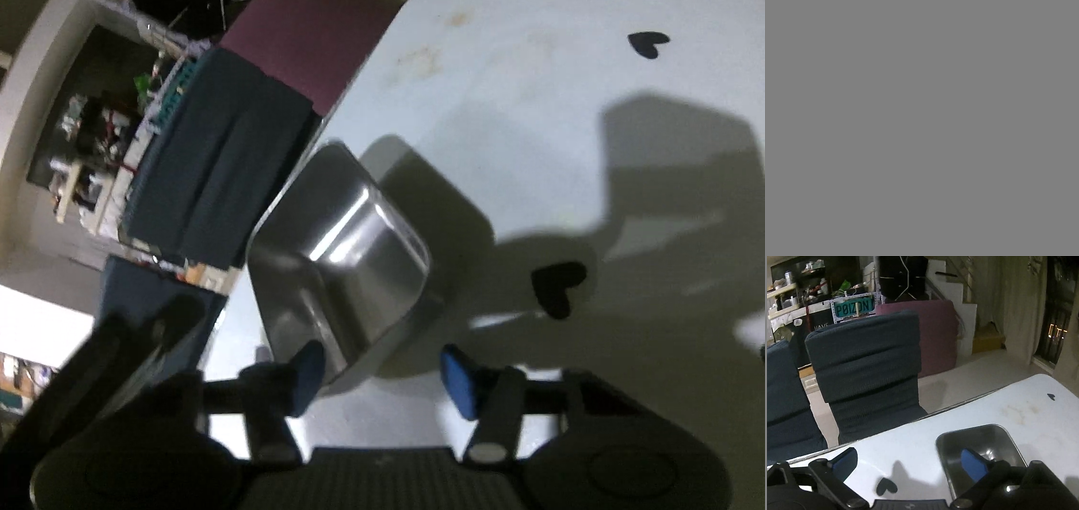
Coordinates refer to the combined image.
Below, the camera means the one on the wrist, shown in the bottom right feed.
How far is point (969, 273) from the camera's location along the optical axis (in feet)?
5.517

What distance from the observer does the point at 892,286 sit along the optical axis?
1.375m

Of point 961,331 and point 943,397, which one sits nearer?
point 943,397

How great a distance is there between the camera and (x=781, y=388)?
0.453 m

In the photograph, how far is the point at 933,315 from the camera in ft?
5.106

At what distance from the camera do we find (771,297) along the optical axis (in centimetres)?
108.4

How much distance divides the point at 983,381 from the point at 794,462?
5.717 ft

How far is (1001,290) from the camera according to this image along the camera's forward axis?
2.169 metres

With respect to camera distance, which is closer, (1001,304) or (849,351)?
(849,351)

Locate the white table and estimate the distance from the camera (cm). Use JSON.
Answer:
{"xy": [910, 439], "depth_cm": 26.1}

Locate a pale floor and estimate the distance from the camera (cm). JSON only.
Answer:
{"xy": [959, 376], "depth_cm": 181.1}

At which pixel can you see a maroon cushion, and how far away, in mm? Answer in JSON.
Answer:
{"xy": [934, 337], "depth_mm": 1655}

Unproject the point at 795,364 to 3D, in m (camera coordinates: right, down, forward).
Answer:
(-0.384, -0.069, 0.456)

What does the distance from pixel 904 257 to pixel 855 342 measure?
3.991ft

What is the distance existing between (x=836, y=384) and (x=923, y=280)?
133.8 cm

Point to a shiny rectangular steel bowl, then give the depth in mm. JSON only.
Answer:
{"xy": [990, 439], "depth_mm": 229}

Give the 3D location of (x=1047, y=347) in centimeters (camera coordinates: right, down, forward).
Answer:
(158.6, -50.9, 190.4)

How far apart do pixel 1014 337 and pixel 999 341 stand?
23.5 cm

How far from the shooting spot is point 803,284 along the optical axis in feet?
3.871

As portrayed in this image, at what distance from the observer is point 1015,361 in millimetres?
2209

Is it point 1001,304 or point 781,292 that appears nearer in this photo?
point 781,292

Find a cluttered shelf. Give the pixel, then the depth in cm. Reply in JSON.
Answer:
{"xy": [796, 293], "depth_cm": 116.9}
